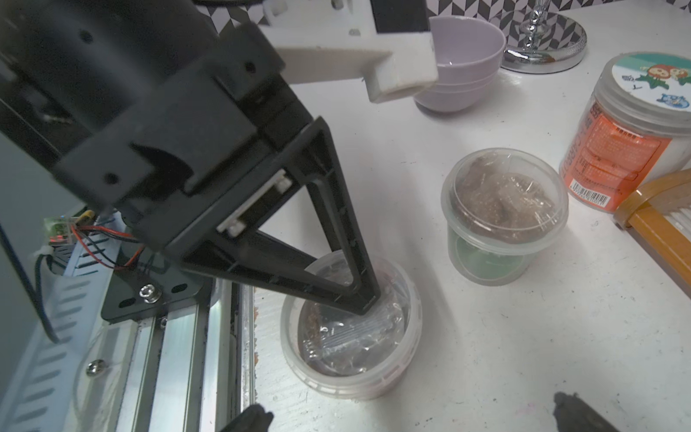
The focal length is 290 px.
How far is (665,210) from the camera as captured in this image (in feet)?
0.656

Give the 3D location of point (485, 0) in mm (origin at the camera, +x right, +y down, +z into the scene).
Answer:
(241, -340, 494)

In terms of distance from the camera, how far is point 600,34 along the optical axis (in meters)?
0.420

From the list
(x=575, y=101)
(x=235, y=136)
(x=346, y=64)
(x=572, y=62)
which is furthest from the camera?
(x=572, y=62)

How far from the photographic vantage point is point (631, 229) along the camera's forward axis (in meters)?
0.206

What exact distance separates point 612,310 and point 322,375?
200 millimetres

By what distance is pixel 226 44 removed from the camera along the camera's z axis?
96mm

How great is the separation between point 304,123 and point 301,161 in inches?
0.47

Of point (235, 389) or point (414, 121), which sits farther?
point (414, 121)

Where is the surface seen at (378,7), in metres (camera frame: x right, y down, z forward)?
(0.015, -0.081, 0.129)

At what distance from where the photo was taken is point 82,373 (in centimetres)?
21.0

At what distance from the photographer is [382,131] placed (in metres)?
0.337

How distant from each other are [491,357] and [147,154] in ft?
0.641

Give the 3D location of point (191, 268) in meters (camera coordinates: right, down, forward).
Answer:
(-0.047, 0.016, 0.097)

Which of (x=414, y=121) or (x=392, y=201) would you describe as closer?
(x=392, y=201)

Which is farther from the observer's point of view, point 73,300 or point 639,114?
point 73,300

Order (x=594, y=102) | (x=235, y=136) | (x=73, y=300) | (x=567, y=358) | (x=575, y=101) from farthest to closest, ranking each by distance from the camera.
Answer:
(x=575, y=101), (x=73, y=300), (x=594, y=102), (x=567, y=358), (x=235, y=136)

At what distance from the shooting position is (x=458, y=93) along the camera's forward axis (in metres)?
0.288

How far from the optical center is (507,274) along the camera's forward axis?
18.5 centimetres

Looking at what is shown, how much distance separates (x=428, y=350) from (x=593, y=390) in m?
0.100

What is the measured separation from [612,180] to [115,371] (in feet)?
1.242

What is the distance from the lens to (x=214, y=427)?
17.5 cm

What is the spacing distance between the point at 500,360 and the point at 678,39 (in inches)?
22.34
